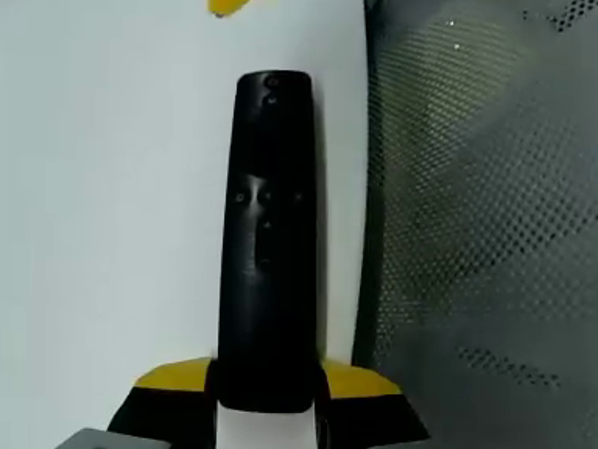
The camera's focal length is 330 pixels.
Comparing the point at (x=237, y=194) with the point at (x=64, y=127), the nearer to the camera is the point at (x=237, y=194).
Between the point at (x=295, y=61) and the point at (x=153, y=292), the one that lies farther from the camera is the point at (x=295, y=61).
Judging by eye, the point at (x=49, y=103) is six inches from the camera.
The z-distance from the camera to the point at (x=103, y=399) is five inches.
